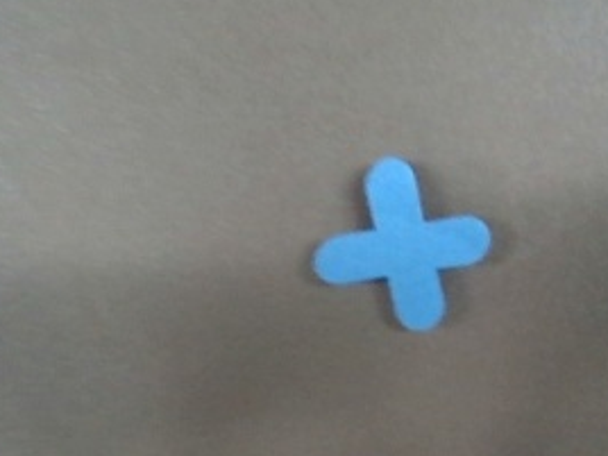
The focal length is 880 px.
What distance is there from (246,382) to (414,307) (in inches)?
1.36

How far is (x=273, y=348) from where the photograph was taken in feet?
0.525

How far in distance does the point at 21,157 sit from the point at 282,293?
5.2 cm

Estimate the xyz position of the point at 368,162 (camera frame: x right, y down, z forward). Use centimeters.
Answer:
(1.1, -1.1, 15.7)

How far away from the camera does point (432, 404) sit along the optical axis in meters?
0.158

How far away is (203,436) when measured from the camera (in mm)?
162

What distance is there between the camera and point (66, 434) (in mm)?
163

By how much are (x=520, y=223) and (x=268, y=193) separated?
0.147ft

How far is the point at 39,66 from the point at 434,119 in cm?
6.9

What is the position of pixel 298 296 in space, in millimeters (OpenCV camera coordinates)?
(-1, 12, 159)

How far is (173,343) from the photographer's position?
0.161 m

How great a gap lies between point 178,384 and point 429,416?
47mm

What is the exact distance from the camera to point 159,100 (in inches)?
6.29

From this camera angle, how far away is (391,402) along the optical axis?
15.9 cm

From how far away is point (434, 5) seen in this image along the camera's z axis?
15.6 centimetres

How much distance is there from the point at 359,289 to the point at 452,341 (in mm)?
19

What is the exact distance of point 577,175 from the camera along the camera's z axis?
0.155 metres

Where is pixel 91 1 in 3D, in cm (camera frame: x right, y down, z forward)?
(-3.6, -3.8, 16.0)
